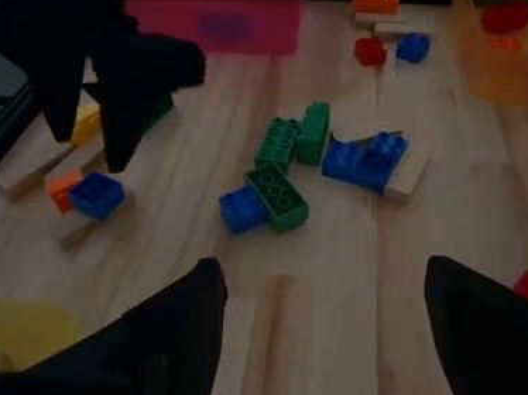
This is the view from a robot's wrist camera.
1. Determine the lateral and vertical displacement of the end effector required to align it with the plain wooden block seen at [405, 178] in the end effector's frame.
right by 9.5 cm, then down by 6.5 cm
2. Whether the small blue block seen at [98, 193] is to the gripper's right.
no
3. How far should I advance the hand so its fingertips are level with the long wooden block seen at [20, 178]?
31.9 cm
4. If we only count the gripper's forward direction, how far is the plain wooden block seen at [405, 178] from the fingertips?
31.2 cm
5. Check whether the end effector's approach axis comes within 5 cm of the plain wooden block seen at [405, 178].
no
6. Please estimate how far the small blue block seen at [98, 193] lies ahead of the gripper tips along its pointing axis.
27.2 cm
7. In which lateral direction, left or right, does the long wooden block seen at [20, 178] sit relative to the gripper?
left
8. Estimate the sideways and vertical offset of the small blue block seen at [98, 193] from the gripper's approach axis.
left by 17.6 cm, then down by 6.8 cm
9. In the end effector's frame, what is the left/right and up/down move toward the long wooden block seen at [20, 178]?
left by 27.0 cm, then down by 6.8 cm
